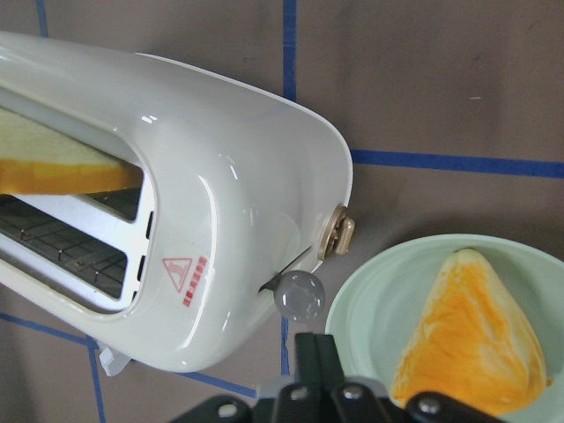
The toaster located at (220, 204) and the small grey round button located at (300, 294) sit about 2.2 inches from each other.
The beige knob located at (339, 237) and the surface at (199, 181) sit about 5.1 inches from each other.
The surface at (423, 178) and the surface at (77, 270) sit about 8.8 inches from each other.
The surface at (450, 228) and the surface at (300, 310) sit about 6.1 inches from each other.
The surface at (336, 104) and the surface at (316, 239) sit about 4.3 inches from each other.
From where the picture was taken, the surface at (336, 104) is about 11.5 inches away.
In the comparison between the toaster located at (220, 204) and the beige knob located at (339, 237), the closer to the camera is the toaster.
